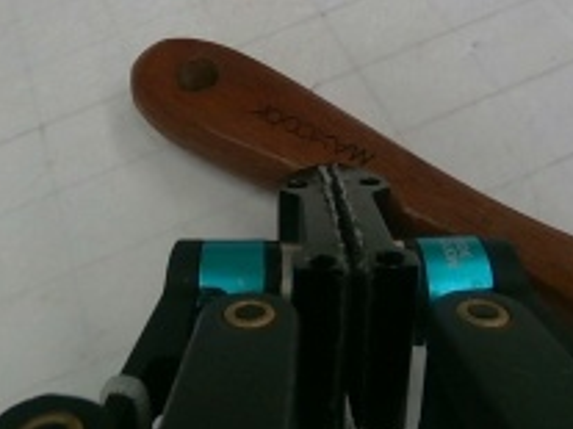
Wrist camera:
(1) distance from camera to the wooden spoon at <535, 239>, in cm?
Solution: 8.9 centimeters
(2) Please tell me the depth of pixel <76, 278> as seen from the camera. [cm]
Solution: 11.7 centimeters
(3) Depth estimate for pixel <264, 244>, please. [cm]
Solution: 7.8 centimeters
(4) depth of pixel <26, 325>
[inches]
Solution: 4.5 inches
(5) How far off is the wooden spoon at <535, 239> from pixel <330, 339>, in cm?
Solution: 3.7 centimeters
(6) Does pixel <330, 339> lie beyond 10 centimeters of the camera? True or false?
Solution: false
